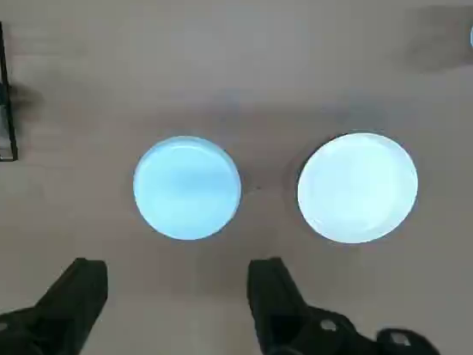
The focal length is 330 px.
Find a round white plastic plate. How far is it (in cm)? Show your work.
Position in the image: (357, 184)
Endpoints: (298, 188), (417, 188)
Size in the image = 417 - 298 = 119 px
Actual size: about 18.8 cm
Depth = focal length * actual size / size in the image = 330 * 18.8 / 119 = 52.1 cm
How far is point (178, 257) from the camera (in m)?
0.601
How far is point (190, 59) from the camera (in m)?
0.516
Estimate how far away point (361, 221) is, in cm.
55.3
